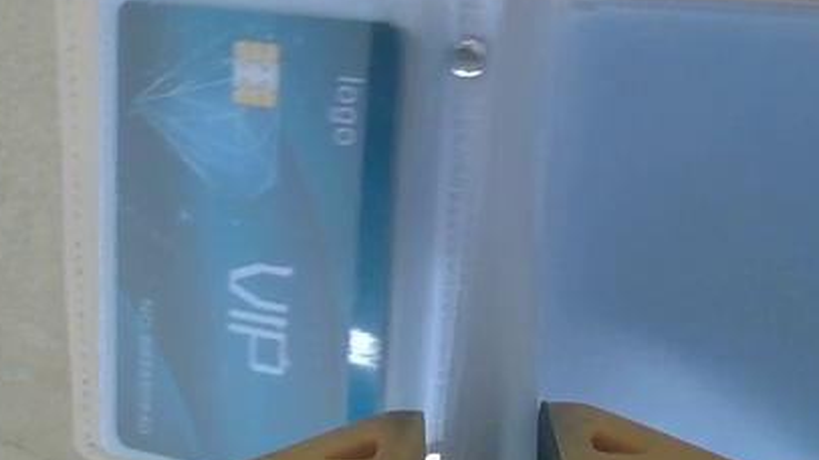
to line up with the thin credit card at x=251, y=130, should the gripper go left or right?
=> Left
Relative to the card holder at x=761, y=160, is the gripper on the left side? (yes/no)
=> Yes
